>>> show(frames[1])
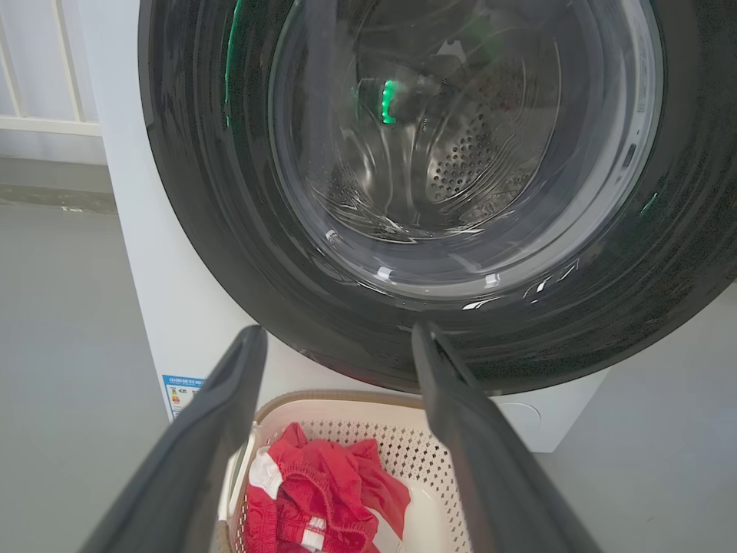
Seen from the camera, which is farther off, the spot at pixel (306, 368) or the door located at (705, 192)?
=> the spot at pixel (306, 368)
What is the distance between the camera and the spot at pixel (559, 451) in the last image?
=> 61.7 cm
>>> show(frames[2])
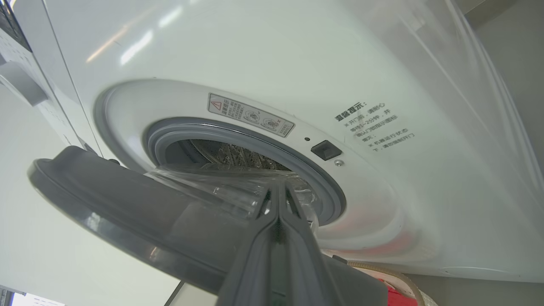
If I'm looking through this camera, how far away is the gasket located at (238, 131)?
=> 20.2 cm
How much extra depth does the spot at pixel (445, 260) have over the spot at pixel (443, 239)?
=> 6.6 cm
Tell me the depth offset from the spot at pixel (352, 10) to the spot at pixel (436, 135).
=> 3.4 cm
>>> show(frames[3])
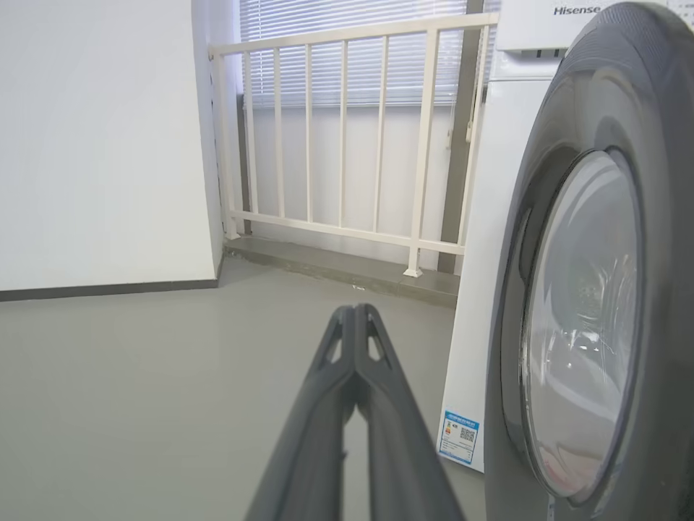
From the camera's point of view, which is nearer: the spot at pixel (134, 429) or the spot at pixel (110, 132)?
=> the spot at pixel (134, 429)
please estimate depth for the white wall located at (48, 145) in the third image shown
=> 129.1 cm
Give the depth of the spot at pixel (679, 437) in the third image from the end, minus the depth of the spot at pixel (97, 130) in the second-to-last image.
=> 41.0 cm
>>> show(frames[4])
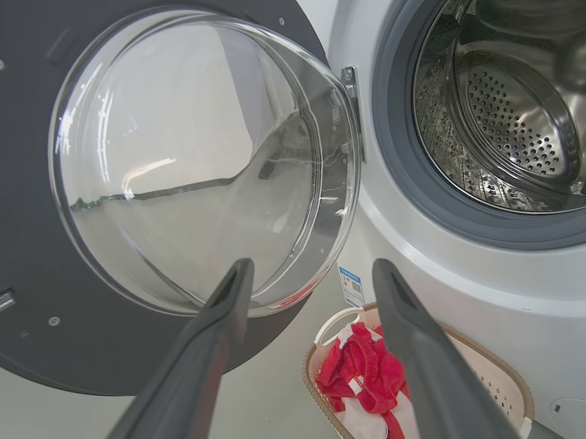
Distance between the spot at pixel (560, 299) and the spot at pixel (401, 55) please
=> 33.3 cm
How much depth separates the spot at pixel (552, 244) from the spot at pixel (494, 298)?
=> 7.3 cm
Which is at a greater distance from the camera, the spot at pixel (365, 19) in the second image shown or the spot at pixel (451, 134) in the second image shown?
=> the spot at pixel (451, 134) in the second image shown
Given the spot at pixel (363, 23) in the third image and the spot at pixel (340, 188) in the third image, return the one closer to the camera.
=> the spot at pixel (363, 23) in the third image
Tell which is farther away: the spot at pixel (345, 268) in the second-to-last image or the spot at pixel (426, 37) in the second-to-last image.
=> the spot at pixel (345, 268) in the second-to-last image
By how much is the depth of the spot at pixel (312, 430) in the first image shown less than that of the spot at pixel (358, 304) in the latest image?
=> 16.2 cm
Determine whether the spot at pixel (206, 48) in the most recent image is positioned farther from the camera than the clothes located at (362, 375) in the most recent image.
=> no
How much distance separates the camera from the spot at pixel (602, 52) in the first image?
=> 29.4 cm
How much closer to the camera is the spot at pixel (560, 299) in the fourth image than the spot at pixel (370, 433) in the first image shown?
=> 19.5 cm
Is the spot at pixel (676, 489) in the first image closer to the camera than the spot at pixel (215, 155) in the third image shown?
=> yes
